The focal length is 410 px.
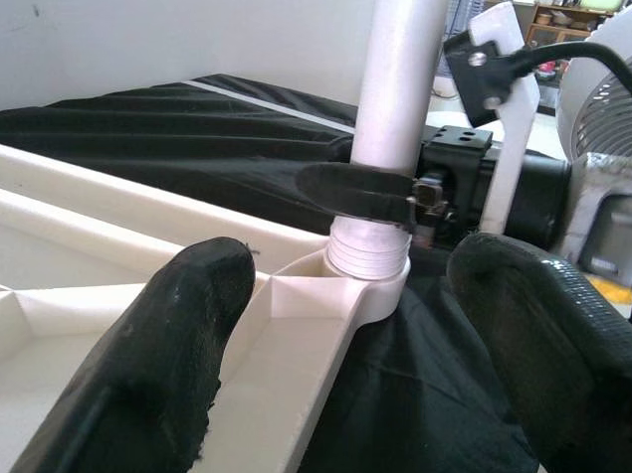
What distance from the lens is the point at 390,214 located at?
196 mm

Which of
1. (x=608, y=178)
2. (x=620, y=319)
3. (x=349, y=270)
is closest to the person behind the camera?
(x=620, y=319)

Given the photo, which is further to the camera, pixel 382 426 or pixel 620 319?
pixel 382 426

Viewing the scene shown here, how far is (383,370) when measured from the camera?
0.749 feet

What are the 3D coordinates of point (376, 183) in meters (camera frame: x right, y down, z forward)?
(0.029, -0.026, 0.193)

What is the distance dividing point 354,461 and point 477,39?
0.188 metres

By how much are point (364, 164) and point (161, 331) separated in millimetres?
158

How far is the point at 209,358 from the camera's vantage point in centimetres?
7.2

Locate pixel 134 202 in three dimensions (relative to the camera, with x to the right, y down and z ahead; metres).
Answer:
(-0.129, -0.025, 0.288)

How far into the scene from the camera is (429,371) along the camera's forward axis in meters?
0.232

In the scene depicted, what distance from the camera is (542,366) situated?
0.218 ft

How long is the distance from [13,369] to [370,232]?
18.6cm

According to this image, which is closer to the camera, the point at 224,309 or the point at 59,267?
the point at 224,309

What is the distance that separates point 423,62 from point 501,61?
3.5 centimetres

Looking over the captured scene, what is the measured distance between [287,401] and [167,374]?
0.146m

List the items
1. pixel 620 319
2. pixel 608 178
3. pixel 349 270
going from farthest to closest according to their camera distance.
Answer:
1. pixel 349 270
2. pixel 608 178
3. pixel 620 319

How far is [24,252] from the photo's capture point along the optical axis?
25.2 cm

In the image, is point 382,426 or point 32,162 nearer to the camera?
point 382,426

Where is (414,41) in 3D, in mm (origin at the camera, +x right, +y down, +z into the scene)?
(43, -84, 171)

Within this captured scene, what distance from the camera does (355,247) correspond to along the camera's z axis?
0.750 ft

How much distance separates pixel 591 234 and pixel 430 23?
109mm

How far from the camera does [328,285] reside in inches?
9.22

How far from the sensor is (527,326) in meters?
0.069
